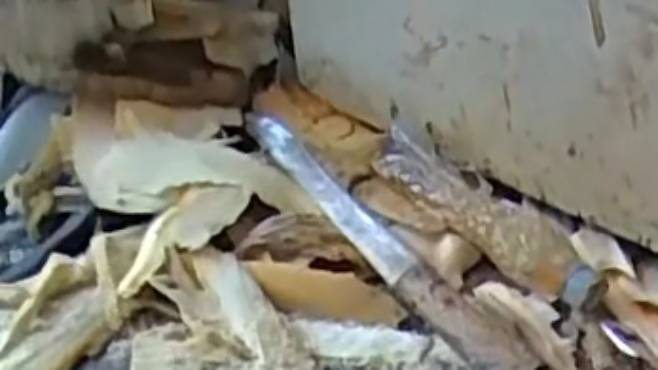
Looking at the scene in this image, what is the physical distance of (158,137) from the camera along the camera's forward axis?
934mm

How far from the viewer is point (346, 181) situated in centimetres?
94.8

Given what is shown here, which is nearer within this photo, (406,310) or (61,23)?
(406,310)

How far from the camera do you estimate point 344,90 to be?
1018mm

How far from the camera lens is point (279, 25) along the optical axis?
3.562 feet

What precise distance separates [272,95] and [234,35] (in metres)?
0.071

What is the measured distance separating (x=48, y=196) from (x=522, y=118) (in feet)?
1.300

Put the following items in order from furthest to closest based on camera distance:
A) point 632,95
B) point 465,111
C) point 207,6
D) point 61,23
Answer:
point 207,6 > point 61,23 > point 465,111 > point 632,95

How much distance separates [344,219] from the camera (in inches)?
35.54

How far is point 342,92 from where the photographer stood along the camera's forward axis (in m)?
1.017

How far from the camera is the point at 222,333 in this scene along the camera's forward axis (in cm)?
79.6

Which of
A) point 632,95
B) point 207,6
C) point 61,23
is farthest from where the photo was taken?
point 207,6

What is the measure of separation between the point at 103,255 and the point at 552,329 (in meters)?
0.350

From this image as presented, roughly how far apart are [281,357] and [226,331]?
1.86 inches

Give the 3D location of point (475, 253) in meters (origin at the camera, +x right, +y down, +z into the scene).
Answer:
(0.114, 0.053, 0.844)

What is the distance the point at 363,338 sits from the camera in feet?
2.622

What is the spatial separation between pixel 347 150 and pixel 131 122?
18.4cm

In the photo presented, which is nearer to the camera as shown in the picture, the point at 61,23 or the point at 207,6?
the point at 61,23

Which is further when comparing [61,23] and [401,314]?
[61,23]

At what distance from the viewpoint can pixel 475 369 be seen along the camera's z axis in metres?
0.753

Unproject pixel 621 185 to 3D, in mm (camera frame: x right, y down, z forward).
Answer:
(215, 0, 794)

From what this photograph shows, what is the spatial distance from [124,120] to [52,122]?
0.088m

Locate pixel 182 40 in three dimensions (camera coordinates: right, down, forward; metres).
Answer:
(-0.131, -0.129, 1.007)
